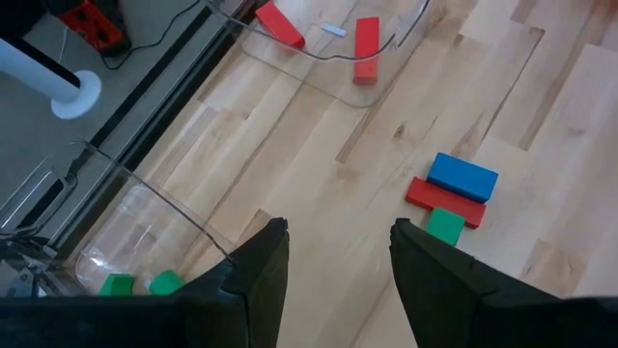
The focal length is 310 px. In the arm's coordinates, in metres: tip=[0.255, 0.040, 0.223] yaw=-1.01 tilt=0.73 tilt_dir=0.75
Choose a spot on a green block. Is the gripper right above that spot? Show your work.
Green block: pixel (445, 226)
Spot straight below the gripper: (359, 274)
Gap right in the picture: about 0.084 m
Gap up in the picture: about 0.040 m
Picture right, in the arm's axes = (cos(yaw), sin(yaw)) = (cos(-1.01), sin(-1.01)) = (0.532, -0.847)
Picture up, in the arm's axes = (-sin(yaw), cos(yaw)) = (0.847, 0.532)
Move = gap right * picture right + gap up * picture up = 0.084 * (0.532, -0.847) + 0.040 * (0.847, 0.532) = (0.079, -0.050) m
New position = tip + move = (0.255, 0.040) + (0.079, -0.050) = (0.334, -0.010) m
Distance to move = sqrt(0.079^2 + (-0.050)^2) = 0.093 m
Lined up (within 0.02 m)? 0.093 >= 0.02, so no
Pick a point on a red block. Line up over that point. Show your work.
Red block: pixel (428, 196)
Spot straight below the gripper: (359, 274)
Gap right in the picture: about 0.075 m
Gap up in the picture: about 0.074 m
Picture right, in the arm's axes = (cos(yaw), sin(yaw)) = (cos(-1.01), sin(-1.01)) = (0.532, -0.847)
Picture up, in the arm's axes = (-sin(yaw), cos(yaw)) = (0.847, 0.532)
Move = gap right * picture right + gap up * picture up = 0.075 * (0.532, -0.847) + 0.074 * (0.847, 0.532) = (0.103, -0.024) m
New position = tip + move = (0.255, 0.040) + (0.103, -0.024) = (0.358, 0.016) m
Distance to move = sqrt(0.103^2 + (-0.024)^2) = 0.106 m
Lined up before the move (within 0.02 m)? 0.106 >= 0.02, so no
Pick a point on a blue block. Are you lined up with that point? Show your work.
Blue block: pixel (458, 175)
Spot straight below the gripper: (359, 274)
Gap right in the picture: about 0.104 m
Gap up in the picture: about 0.090 m
Picture right, in the arm's axes = (cos(yaw), sin(yaw)) = (cos(-1.01), sin(-1.01)) = (0.532, -0.847)
Picture up, in the arm's axes = (-sin(yaw), cos(yaw)) = (0.847, 0.532)
Move = gap right * picture right + gap up * picture up = 0.104 * (0.532, -0.847) + 0.090 * (0.847, 0.532) = (0.132, -0.040) m
New position = tip + move = (0.255, 0.040) + (0.132, -0.040) = (0.387, 0.000) m
Distance to move = sqrt(0.132^2 + (-0.040)^2) = 0.138 m
Lined up (within 0.02 m)? 0.138 >= 0.02, so no
